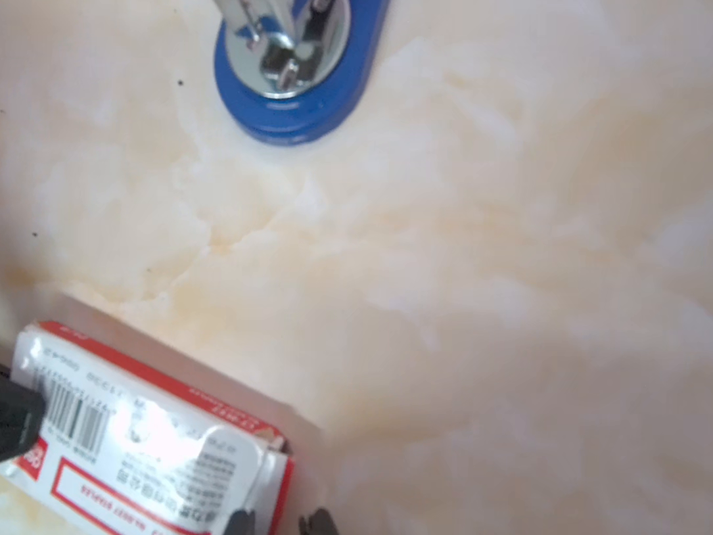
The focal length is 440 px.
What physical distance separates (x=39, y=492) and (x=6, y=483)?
2.3cm

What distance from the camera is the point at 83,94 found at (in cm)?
11.4

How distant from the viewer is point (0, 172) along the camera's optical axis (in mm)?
116

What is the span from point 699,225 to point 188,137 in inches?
4.36

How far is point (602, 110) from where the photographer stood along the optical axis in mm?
100

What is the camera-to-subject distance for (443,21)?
4.11 inches

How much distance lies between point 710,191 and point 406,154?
2.22 inches

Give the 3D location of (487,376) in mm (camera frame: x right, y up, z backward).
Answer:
(26, -22, -99)

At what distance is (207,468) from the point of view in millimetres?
94

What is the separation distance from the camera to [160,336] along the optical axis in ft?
0.35

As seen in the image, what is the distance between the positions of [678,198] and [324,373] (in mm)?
77

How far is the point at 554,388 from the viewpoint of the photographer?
0.10m

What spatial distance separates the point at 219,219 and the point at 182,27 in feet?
0.16

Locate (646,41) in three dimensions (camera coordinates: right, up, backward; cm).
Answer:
(5.5, 4.1, -10.0)

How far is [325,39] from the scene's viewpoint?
0.316ft

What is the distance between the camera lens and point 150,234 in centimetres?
10.9

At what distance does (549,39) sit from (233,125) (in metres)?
0.07

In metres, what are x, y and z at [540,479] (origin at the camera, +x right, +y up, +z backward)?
(0.036, -0.041, -0.097)
